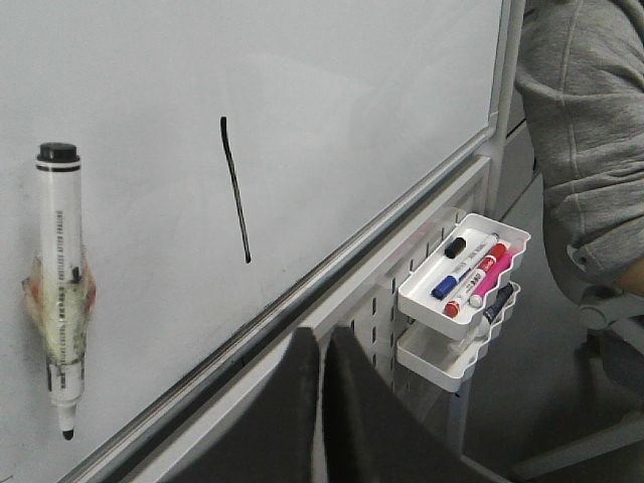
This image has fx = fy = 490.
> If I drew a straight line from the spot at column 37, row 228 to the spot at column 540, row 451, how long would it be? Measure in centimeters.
120.0 cm
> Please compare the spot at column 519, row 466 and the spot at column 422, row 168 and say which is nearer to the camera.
the spot at column 422, row 168
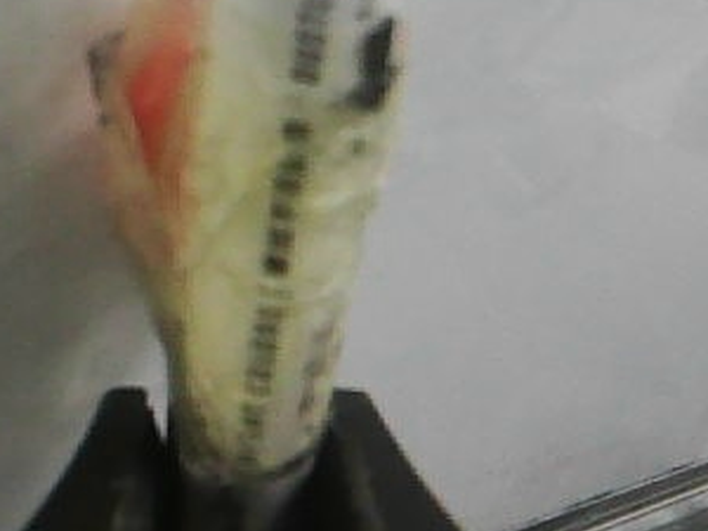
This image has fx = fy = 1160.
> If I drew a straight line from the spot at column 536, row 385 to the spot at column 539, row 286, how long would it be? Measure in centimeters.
2.5 cm
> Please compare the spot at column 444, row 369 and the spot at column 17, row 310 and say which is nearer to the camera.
the spot at column 17, row 310
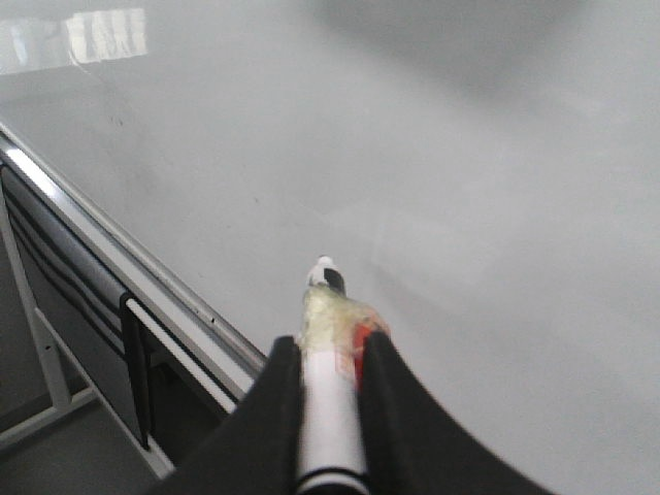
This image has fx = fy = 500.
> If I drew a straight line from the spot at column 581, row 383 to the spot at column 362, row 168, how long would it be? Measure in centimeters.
13.2 cm
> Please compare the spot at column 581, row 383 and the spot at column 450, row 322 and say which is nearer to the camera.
the spot at column 581, row 383
